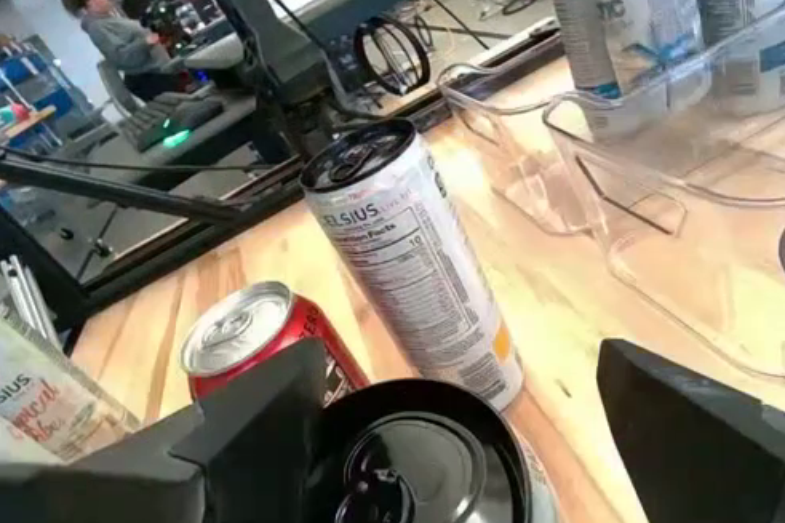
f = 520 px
If the image were displayed upside down on a monitor, which of the silver can @ (379, 203) or the red can @ (266, 317) would a viewer see further down the screen?
Answer: The silver can
Splitting the image down the middle, would the left piece hold more or less of the red can @ (266, 317) than the right piece?
Answer: More
